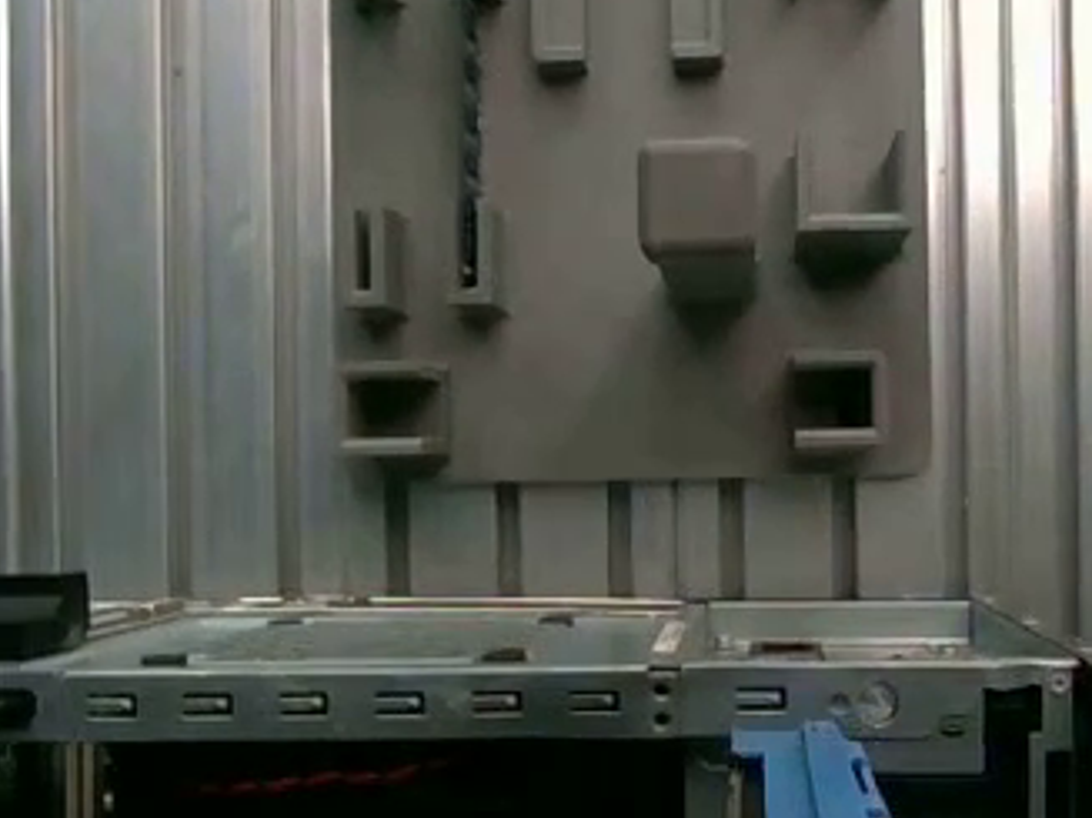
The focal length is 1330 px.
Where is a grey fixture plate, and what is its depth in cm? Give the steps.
Location: (602, 302)
Edge pixels: (334, 175), (924, 160)
Size in pixels = √((924 − 334)² + (175 − 160)²) = 590 px
Physical size ≈ 20.5 cm
Distance = focal length × physical size ÷ size in pixels = 1330 × 20.5 ÷ 590 = 46.2 cm
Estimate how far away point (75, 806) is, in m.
0.448
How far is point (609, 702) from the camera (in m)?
0.300
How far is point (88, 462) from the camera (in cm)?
47.0
